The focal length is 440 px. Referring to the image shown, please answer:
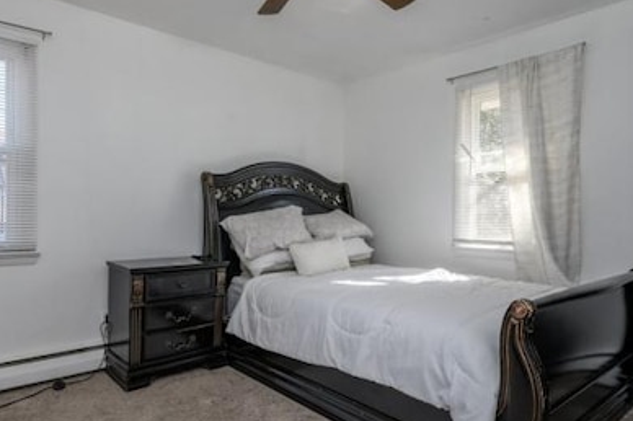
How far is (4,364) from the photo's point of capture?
2.63 meters

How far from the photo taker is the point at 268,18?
3220 millimetres

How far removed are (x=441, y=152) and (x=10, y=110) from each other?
3.25 metres

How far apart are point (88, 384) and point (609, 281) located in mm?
3129

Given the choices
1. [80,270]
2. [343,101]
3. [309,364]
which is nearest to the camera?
[309,364]

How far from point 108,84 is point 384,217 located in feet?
8.68

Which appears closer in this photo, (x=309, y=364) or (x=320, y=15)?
(x=309, y=364)

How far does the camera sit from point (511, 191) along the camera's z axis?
334 centimetres

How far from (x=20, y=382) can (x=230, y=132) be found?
94.5 inches

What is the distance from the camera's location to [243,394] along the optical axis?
8.74 feet

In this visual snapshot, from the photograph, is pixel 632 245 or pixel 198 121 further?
pixel 198 121

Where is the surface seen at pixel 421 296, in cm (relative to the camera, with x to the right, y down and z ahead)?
(56, 47, 239)

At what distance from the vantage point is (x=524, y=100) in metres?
3.32

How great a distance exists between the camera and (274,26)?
11.0ft

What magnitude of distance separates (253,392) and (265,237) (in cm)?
113

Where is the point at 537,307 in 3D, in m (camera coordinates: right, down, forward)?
(0.83, 0.37, 1.69)

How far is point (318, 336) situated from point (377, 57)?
2.66m

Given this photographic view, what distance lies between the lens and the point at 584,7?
10.1 ft

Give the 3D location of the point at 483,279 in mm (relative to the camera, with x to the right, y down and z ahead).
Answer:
(1116, 471, 2996)

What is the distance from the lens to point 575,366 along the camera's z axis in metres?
1.96

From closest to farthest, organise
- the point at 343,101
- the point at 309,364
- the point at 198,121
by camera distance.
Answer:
the point at 309,364 → the point at 198,121 → the point at 343,101

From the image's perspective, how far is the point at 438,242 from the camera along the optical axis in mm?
3884
